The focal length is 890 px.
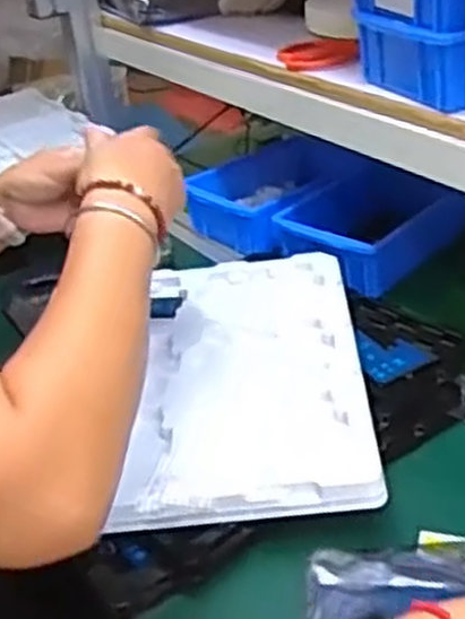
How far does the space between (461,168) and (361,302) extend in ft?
0.750

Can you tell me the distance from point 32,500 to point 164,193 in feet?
0.868

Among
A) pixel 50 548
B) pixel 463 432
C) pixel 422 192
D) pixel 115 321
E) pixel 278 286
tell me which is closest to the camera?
pixel 50 548

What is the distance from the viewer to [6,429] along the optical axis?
46.5cm

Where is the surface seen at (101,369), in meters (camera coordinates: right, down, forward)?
(-0.076, 0.034, 0.526)

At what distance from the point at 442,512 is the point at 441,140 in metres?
0.260

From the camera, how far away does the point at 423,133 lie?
2.099ft

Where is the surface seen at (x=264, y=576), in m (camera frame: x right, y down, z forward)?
(0.020, 0.169, 0.597)

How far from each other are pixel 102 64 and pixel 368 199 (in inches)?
15.35

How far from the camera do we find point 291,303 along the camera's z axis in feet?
2.625

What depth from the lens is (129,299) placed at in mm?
559

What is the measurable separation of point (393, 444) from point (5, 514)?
1.013 ft

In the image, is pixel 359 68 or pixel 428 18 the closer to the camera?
pixel 428 18

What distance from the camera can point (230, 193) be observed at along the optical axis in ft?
3.354

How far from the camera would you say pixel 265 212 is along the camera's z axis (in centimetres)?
92.0

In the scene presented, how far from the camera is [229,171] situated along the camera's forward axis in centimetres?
102.0

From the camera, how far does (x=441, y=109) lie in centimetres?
64.6

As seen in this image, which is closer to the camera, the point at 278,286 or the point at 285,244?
the point at 278,286

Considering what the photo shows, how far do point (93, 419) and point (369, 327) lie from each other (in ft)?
1.142

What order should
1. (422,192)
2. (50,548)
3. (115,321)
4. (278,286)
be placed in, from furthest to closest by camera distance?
1. (422,192)
2. (278,286)
3. (115,321)
4. (50,548)

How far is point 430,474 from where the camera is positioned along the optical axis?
0.658m

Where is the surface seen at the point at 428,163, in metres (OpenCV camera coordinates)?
(0.143, -0.107, 0.637)

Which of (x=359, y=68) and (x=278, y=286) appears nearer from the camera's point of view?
(x=359, y=68)
